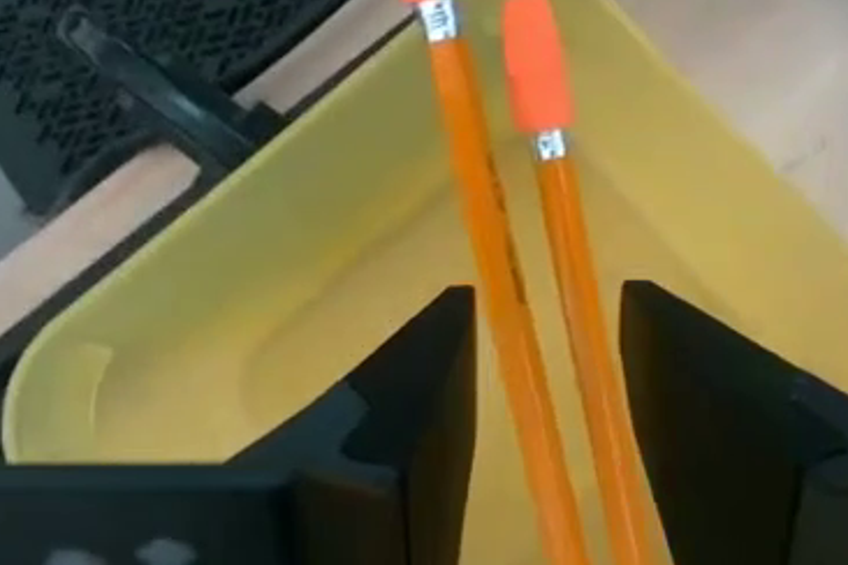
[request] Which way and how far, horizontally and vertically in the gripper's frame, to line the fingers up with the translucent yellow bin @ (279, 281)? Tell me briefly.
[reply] It's 2.2 inches to the left and 0.9 inches down.
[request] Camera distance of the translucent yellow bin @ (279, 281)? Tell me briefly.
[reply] I'd estimate 6.8 inches.
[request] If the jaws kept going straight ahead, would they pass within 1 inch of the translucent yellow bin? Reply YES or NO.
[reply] NO.
